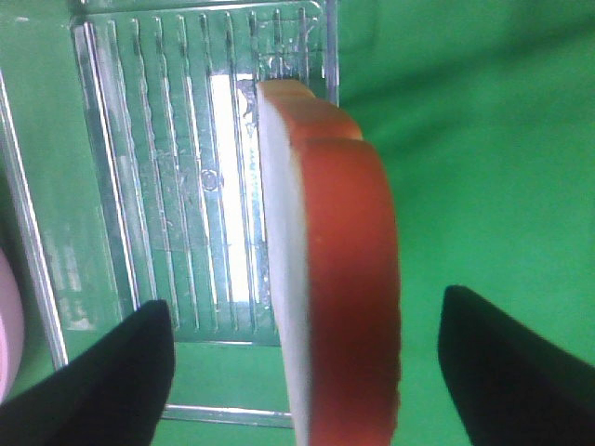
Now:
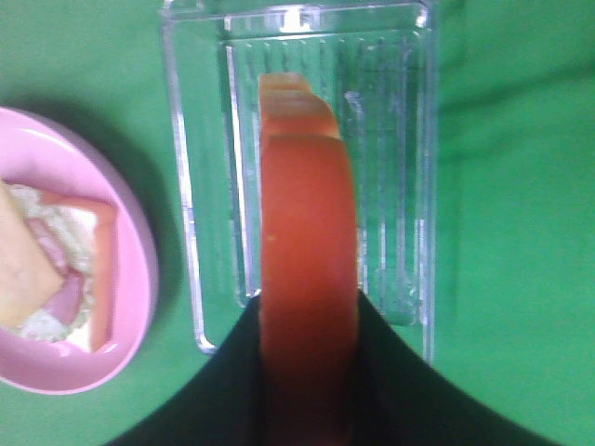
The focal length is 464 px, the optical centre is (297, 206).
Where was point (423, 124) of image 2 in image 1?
hidden
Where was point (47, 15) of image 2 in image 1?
out of view
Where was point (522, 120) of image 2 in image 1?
[446, 111]
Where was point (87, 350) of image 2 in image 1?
out of view
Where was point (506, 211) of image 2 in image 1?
[432, 216]
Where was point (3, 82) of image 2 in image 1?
out of view
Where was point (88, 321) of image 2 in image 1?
out of view
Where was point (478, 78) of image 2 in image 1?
[394, 61]
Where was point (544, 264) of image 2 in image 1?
[475, 273]
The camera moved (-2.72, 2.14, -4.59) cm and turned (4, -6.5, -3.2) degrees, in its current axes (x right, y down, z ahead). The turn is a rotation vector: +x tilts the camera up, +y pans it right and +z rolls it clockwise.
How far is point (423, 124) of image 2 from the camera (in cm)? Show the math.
Match in image 1: hidden, so can't triangulate
Depth by eye: about 25.7 cm
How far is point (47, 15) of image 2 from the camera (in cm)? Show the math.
Match in image 1: out of view, so can't triangulate
Depth by eye: about 29.9 cm
